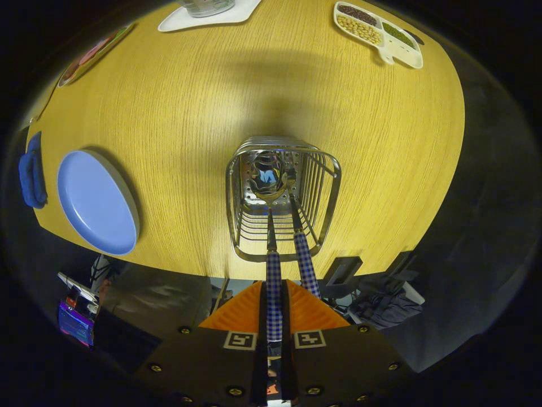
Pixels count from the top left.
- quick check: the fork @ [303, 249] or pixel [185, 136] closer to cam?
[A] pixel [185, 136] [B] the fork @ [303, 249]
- [B]
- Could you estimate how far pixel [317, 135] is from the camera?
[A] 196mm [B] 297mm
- [A]
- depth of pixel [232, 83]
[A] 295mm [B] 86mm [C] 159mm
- [C]
